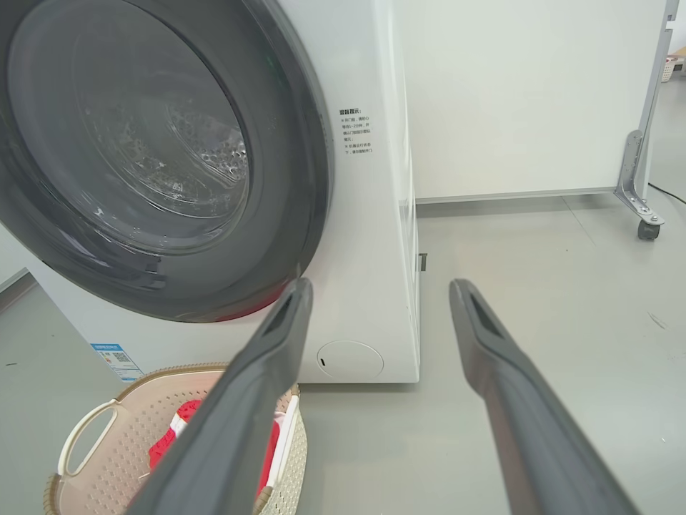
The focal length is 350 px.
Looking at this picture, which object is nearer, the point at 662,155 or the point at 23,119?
the point at 23,119

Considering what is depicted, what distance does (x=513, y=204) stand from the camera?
982mm

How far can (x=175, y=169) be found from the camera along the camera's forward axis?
43.3cm

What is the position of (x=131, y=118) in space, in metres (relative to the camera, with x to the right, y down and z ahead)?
(-0.238, -0.156, 0.404)

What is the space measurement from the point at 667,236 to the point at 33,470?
132.4cm

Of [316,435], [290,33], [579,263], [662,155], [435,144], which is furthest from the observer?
[662,155]

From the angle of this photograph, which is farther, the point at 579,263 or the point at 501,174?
the point at 501,174

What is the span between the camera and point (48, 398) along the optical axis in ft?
2.263

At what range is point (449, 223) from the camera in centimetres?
96.2

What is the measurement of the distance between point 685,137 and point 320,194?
5.184 feet

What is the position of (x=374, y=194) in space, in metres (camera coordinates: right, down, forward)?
(0.032, -0.064, 0.360)

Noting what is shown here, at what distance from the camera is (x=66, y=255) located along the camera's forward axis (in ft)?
1.462

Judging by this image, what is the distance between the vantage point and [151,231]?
0.472 m

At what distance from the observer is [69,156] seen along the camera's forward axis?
43.2 centimetres

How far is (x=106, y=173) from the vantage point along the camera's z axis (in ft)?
1.505

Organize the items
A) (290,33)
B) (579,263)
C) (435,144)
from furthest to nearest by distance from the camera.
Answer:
(435,144)
(579,263)
(290,33)

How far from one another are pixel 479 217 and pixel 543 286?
314mm

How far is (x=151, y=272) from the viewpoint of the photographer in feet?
1.467

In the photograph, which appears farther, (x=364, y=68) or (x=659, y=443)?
(x=659, y=443)

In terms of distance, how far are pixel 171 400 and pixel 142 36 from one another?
1.486 feet

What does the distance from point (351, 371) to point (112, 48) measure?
1.587 ft

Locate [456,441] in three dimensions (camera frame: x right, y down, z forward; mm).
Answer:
(156, 253, 471)

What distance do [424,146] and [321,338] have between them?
1.956ft
